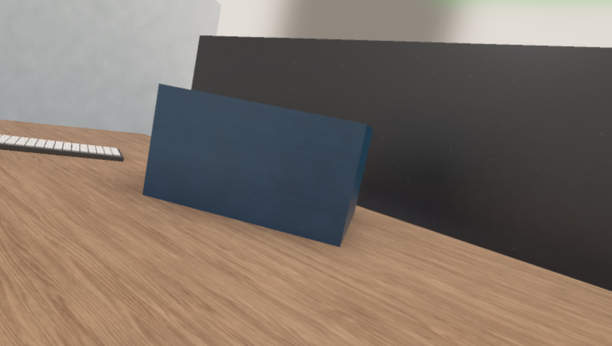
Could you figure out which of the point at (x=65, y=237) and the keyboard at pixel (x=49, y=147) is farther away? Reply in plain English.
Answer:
Of the pair the point at (x=65, y=237) and the keyboard at pixel (x=49, y=147), the one farther out is the keyboard at pixel (x=49, y=147).
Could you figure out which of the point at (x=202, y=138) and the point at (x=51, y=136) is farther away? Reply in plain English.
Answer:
Of the pair the point at (x=202, y=138) and the point at (x=51, y=136), the one farther out is the point at (x=51, y=136).
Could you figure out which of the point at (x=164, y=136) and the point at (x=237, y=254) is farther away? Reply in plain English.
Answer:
Of the pair the point at (x=164, y=136) and the point at (x=237, y=254), the one farther out is the point at (x=164, y=136).
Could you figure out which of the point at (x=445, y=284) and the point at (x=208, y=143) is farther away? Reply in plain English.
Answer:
Of the pair the point at (x=445, y=284) and the point at (x=208, y=143), the one farther out is the point at (x=208, y=143).
